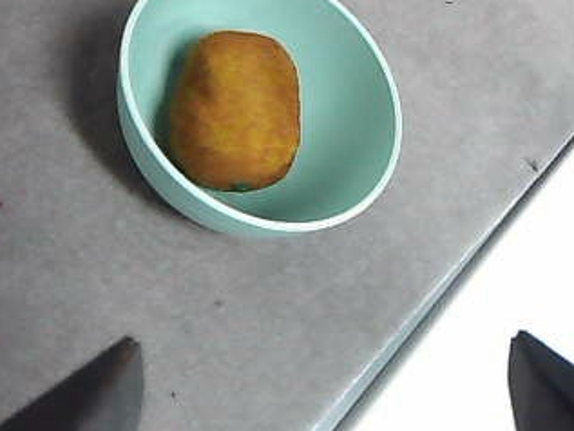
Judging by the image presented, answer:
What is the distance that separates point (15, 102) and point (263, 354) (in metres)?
0.14

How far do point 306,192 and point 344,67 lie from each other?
0.200 ft

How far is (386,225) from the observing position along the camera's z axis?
39.7 cm

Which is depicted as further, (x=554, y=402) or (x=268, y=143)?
(x=268, y=143)

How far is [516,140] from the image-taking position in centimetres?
45.6

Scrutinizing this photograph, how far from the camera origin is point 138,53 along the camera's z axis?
33.0 cm

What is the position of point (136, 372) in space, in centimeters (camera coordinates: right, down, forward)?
(-2.2, 2.3, 12.2)

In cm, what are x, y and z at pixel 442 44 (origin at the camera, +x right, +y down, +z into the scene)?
(8.8, -9.7, 45.7)

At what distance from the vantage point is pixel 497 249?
421mm

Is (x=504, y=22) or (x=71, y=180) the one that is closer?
(x=71, y=180)

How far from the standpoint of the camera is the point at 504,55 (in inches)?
18.82

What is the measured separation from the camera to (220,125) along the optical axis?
322 mm

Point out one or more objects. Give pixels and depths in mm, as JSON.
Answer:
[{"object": "bowl", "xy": [363, 114], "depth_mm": 361}, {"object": "golden oval fruit", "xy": [234, 107], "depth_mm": 324}]

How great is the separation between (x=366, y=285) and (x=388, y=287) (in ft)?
0.04

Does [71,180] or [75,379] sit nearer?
[75,379]

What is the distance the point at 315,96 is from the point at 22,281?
15.1 cm

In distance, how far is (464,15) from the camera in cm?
47.4

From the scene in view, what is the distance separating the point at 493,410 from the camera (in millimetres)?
386
